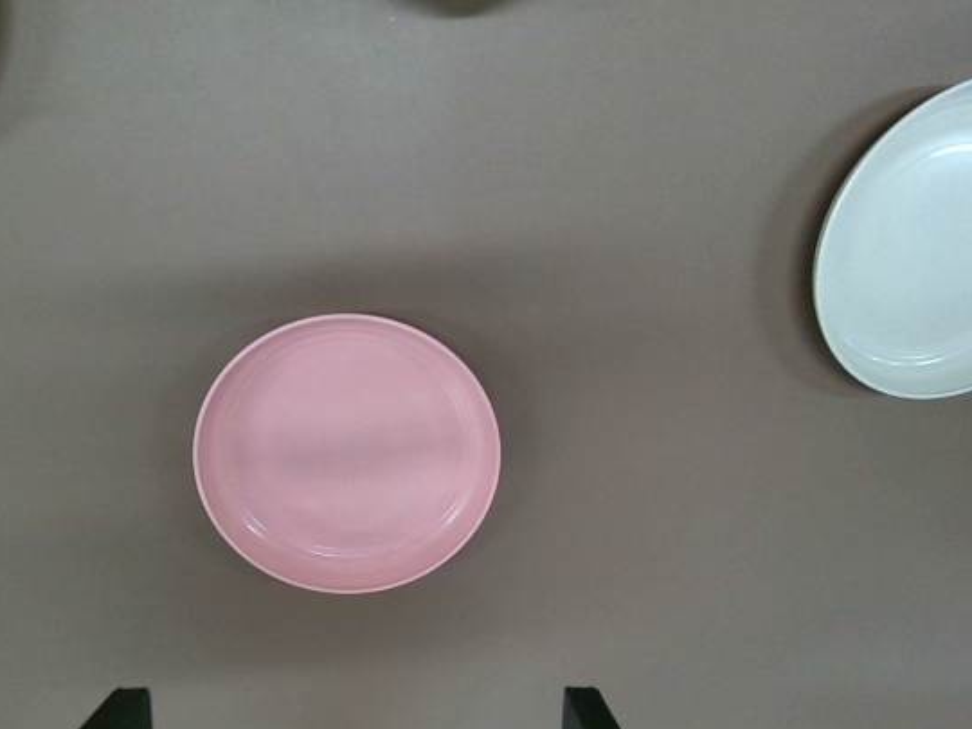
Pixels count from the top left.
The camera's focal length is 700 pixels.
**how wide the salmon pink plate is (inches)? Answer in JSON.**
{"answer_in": 7.8}

